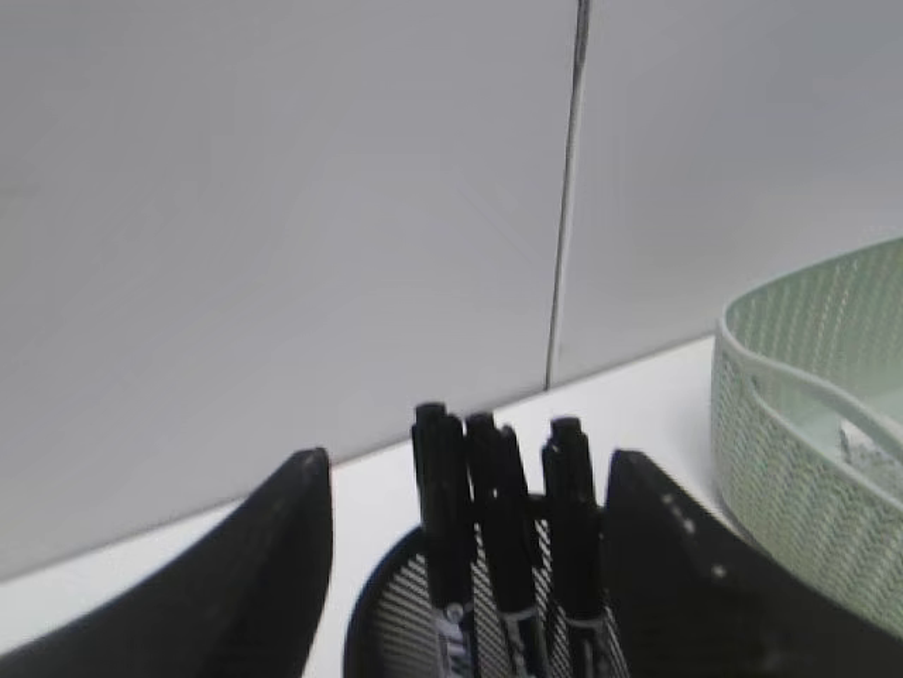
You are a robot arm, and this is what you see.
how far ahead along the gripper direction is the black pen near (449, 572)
2.4 centimeters.

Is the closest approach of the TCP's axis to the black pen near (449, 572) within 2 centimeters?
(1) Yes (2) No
2

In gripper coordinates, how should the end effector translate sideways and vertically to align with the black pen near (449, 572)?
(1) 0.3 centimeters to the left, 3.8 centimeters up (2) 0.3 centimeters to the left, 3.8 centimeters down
2

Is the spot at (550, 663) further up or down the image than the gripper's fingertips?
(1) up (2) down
2

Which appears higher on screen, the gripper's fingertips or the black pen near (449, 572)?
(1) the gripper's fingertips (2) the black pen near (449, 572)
1

